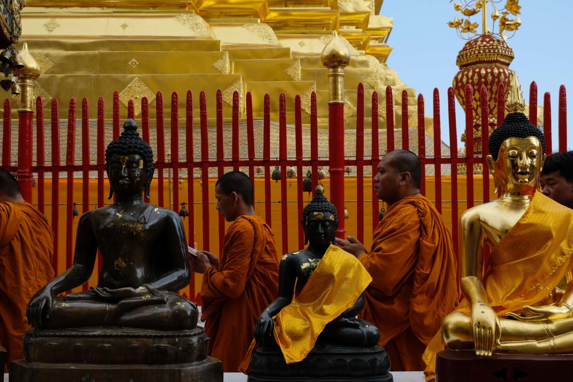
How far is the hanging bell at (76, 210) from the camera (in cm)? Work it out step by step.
Opposite edges: (75, 202), (75, 217)
Actual span ≈ 14.9 cm
Span in the image = 217 − 202 = 15 px
Focal length ≈ 800 px
Distance from the camera = focal length × actual span ÷ span in the image = 800 × 14.9 ÷ 15 = 794.7 cm
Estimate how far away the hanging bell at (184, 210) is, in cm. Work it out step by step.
Opposite edges: (182, 202), (184, 218)
Actual span ≈ 14.6 cm
Span in the image = √((184 − 182)² + (218 − 202)²) = 16 px
Distance from the camera = focal length × actual span ÷ span in the image = 800 × 14.6 ÷ 16 = 730.0 cm
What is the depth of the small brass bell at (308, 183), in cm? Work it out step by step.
Opposite edges: (307, 170), (307, 192)
Actual span ≈ 19.2 cm
Span in the image = 192 − 170 = 22 px
Distance from the camera = focal length × actual span ÷ span in the image = 800 × 19.2 ÷ 22 = 698.2 cm
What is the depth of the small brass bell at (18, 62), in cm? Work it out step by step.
Opposite edges: (16, 52), (16, 69)
Actual span ≈ 12.5 cm
Span in the image = 69 − 52 = 17 px
Distance from the camera = focal length × actual span ÷ span in the image = 800 × 12.5 ÷ 17 = 588.2 cm
